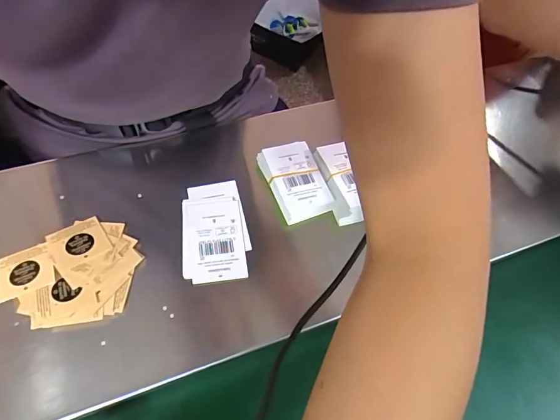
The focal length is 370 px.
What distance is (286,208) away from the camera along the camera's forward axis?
35.3 cm

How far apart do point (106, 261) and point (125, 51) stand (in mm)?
172

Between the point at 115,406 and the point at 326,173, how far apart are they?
274 mm

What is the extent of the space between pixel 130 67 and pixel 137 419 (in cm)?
26.6

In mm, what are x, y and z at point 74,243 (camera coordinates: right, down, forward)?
(-179, 29, 315)

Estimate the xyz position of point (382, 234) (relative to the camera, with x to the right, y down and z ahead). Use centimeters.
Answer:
(4.8, 1.2, 17.4)

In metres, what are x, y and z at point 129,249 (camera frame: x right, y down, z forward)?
(-0.133, 0.035, 0.322)

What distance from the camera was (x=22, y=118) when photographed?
0.404m

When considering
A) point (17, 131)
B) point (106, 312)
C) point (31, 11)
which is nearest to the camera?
point (31, 11)

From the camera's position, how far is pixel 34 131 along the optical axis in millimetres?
403

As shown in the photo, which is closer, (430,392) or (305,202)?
(430,392)

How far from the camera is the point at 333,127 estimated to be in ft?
3.550

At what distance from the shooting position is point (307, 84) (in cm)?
149.5

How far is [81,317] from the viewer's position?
0.291m

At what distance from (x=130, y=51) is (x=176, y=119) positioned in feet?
0.519

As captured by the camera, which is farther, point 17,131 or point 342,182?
point 17,131

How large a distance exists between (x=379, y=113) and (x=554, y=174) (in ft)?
1.651

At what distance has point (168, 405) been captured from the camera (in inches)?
11.72

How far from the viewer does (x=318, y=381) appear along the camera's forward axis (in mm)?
180

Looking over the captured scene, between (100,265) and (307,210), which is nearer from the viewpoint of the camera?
(100,265)

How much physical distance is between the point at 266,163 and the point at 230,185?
0.044 m

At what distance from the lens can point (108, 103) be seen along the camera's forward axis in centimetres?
32.3

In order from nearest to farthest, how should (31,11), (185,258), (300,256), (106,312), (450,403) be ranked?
(450,403) → (31,11) → (106,312) → (185,258) → (300,256)
